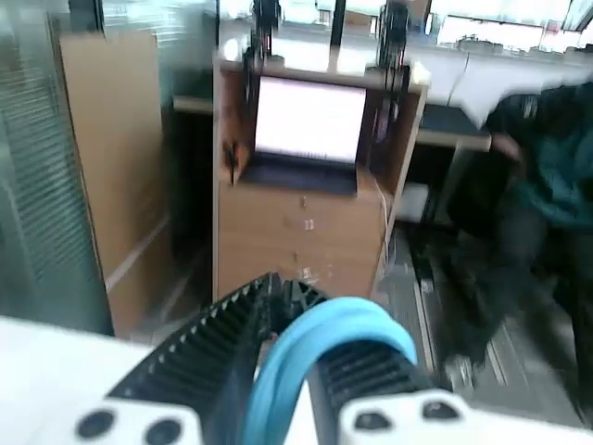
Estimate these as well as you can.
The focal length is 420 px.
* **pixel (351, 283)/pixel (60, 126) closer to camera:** pixel (60, 126)
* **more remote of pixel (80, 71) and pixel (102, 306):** pixel (102, 306)
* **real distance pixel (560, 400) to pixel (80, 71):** 1.76 m
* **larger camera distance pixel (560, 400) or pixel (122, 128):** pixel (560, 400)
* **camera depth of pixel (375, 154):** 1.35 m
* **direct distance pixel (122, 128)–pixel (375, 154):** 0.77 m
